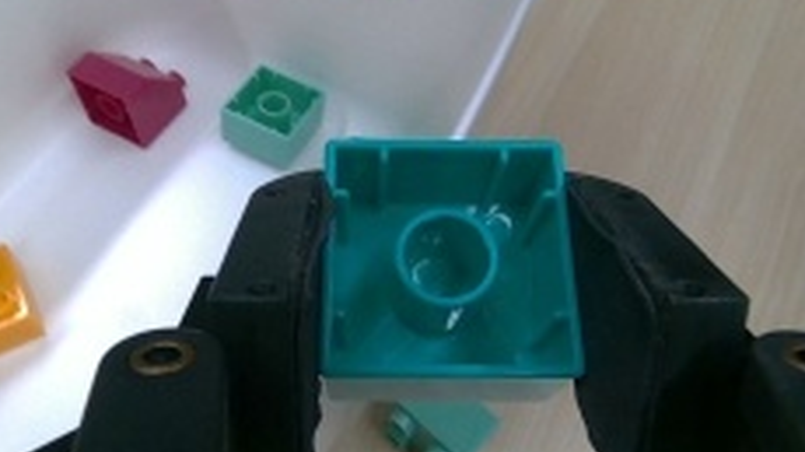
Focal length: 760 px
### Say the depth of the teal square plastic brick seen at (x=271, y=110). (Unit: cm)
32.0 cm

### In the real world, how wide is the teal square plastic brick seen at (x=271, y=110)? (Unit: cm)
3.7 cm

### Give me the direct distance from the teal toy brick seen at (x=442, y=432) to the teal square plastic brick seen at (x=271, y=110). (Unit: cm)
15.1 cm

